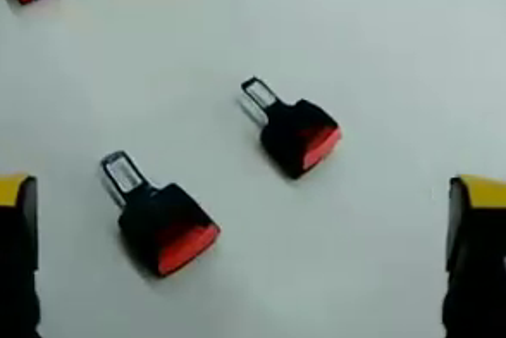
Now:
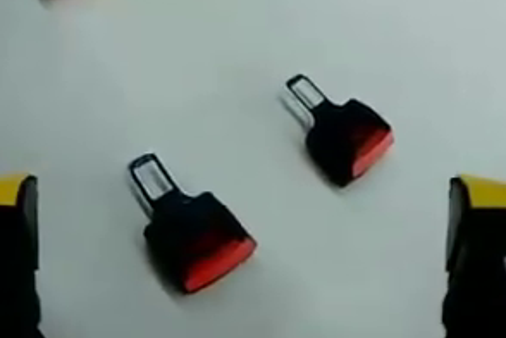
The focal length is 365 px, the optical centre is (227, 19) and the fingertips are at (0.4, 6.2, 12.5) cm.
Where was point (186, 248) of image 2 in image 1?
[157, 235]
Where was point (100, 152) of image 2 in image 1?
[73, 150]
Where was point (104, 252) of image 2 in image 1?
[82, 240]
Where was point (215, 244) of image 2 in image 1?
[183, 230]
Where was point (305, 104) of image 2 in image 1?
[259, 104]
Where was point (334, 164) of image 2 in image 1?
[287, 158]
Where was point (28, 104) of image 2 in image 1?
[4, 106]
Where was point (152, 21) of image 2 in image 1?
[116, 29]
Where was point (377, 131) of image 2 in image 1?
[325, 128]
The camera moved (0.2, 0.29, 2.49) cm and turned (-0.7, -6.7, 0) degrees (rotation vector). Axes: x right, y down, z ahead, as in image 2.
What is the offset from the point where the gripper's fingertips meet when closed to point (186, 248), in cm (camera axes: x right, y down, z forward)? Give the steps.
Match in image 1: (157, 235)
Lens distortion: too large to triangulate
Estimated depth ≈ 16.1 cm
Right of the camera ≈ -2.1 cm
Down from the camera ≈ 11.8 cm
From the fingertips = (right, down, depth) - fingertips = (-2.1, 11.8, 16.1) - (0.4, 6.2, 12.5) = (-2.5, 5.6, 3.6) cm
Would closing now pinch that exact spot? no
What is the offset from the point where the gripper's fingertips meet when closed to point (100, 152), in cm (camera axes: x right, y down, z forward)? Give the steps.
Match in image 1: (73, 150)
Lens distortion: too large to triangulate
Estimated depth ≈ 22.2 cm
Right of the camera ≈ -8.5 cm
Down from the camera ≈ 8.9 cm
From the fingertips = (right, down, depth) - fingertips = (-8.5, 8.9, 22.2) - (0.4, 6.2, 12.5) = (-8.9, 2.7, 9.7) cm
Would closing now pinch that exact spot? no
